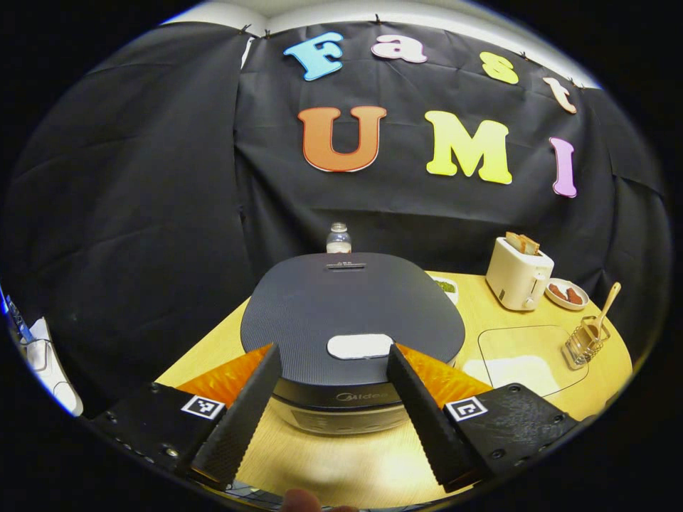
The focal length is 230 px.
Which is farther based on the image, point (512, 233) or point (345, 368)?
point (512, 233)

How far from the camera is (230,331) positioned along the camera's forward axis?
1.289ft

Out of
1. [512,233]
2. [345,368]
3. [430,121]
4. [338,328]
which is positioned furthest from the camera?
[430,121]

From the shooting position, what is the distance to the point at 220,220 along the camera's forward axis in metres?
0.737

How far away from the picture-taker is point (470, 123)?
22.34 inches

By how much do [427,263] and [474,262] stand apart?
0.592 ft

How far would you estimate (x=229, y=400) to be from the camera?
7.2 cm

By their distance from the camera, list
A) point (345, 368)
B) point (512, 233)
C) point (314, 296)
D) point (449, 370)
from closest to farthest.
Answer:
point (449, 370) < point (345, 368) < point (314, 296) < point (512, 233)

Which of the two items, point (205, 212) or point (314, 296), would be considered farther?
point (205, 212)

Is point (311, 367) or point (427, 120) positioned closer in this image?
point (311, 367)

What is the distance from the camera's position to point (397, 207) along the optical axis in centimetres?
70.6

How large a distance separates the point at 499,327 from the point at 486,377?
0.167 m

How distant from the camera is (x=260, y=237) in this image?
2.737 ft

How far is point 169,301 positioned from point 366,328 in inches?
30.04

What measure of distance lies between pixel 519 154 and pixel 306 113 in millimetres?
800

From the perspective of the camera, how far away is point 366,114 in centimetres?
62.7

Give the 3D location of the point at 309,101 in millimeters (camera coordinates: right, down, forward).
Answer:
(-119, -641, 638)

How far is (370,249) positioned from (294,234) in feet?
0.908

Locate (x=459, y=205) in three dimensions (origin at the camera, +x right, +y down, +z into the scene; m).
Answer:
(0.392, -0.191, 0.668)

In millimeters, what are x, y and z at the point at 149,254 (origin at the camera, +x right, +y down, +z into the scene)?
(-605, -9, 521)

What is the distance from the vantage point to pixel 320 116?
652 millimetres

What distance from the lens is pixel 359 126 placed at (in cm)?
64.6

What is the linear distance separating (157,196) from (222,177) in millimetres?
260
